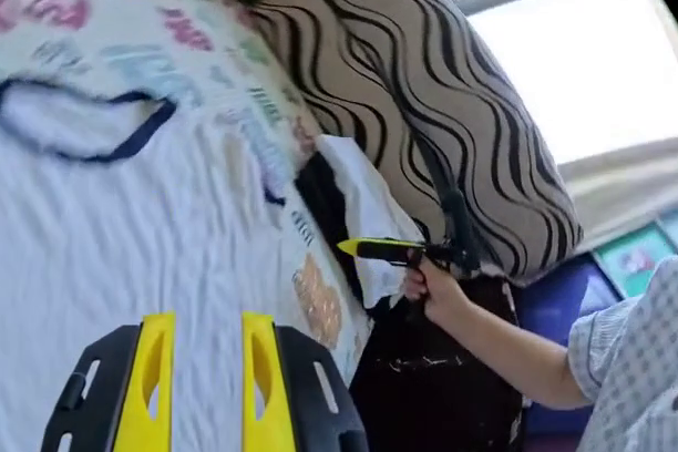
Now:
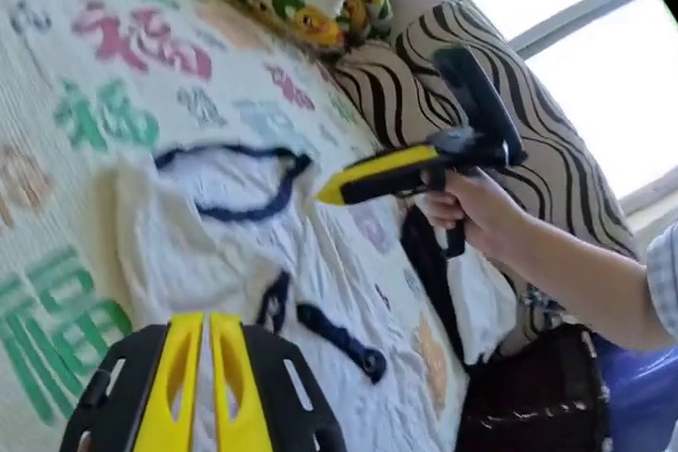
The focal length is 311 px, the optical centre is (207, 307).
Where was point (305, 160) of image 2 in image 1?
[170, 104]
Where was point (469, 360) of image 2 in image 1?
[369, 303]
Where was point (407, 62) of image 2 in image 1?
[331, 7]
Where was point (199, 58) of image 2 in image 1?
[79, 7]
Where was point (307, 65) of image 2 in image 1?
[219, 7]
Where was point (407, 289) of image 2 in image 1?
[293, 231]
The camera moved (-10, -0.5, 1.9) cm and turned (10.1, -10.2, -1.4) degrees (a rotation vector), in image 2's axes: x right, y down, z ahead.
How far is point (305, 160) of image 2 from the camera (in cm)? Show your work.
Same point in image 1: (170, 104)
Lens distortion: too large to triangulate
Depth: about 34.9 cm
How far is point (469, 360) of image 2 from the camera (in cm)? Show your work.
Same point in image 1: (369, 303)
Lens distortion: too large to triangulate
Depth: about 48.1 cm
